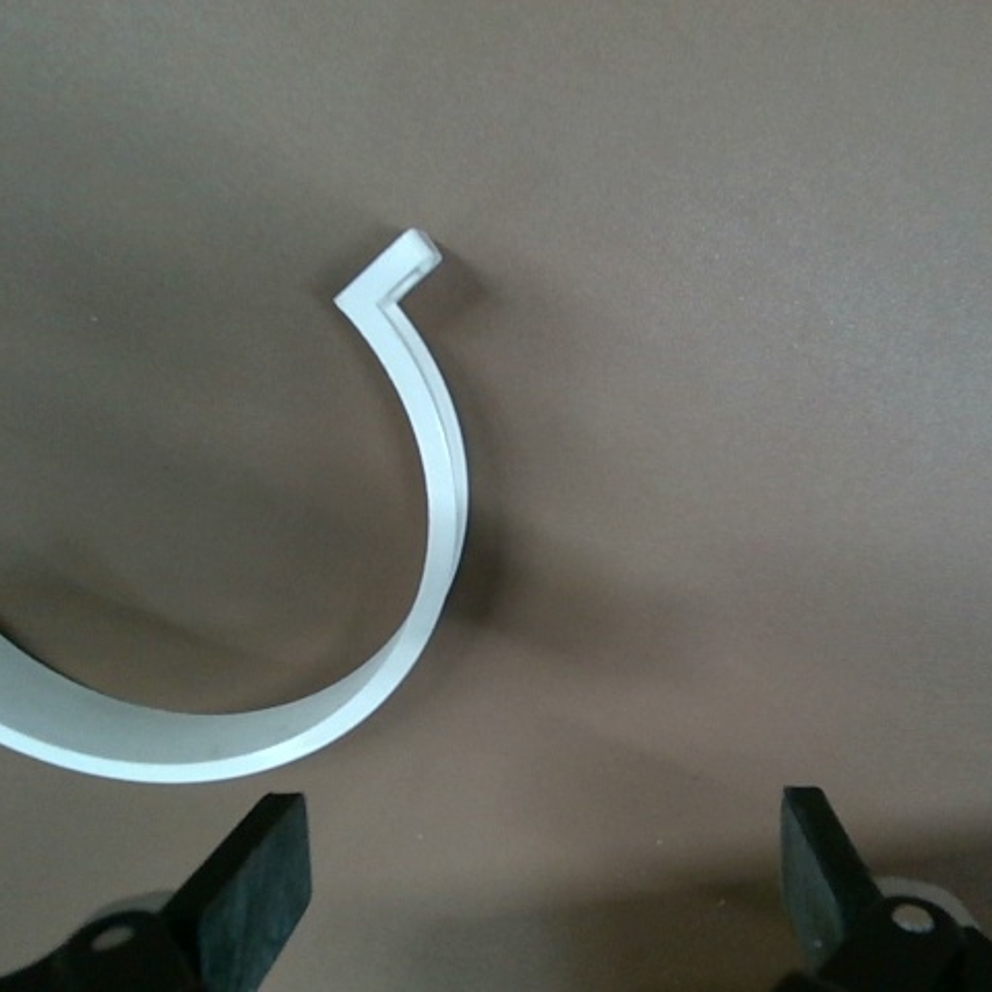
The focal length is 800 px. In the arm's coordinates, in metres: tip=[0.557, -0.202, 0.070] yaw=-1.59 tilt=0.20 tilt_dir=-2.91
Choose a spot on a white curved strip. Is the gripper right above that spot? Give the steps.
White curved strip: pixel (428, 476)
Going straight down, the gripper lands at: (550, 643)
Error right in the image ≈ -0.029 m
Error up in the image ≈ 0.056 m
Image right, in the arm's axes = (cos(yaw), sin(yaw)) = (cos(-1.59), sin(-1.59)) = (-0.019, -1.000)
Image up, in the arm's axes = (-sin(yaw), cos(yaw)) = (1.000, -0.019)
Move = error right * image right + error up * image up = -0.029 * (-0.019, -1.000) + 0.056 * (1.000, -0.019) = (0.057, 0.028) m
New position = tip + move = (0.557, -0.202) + (0.057, 0.028) = (0.614, -0.174) m
Length of the move = sqrt(0.057^2 + 0.028^2) = 0.064 m
Lined up (within 0.02 m)? 0.064 >= 0.02, so no
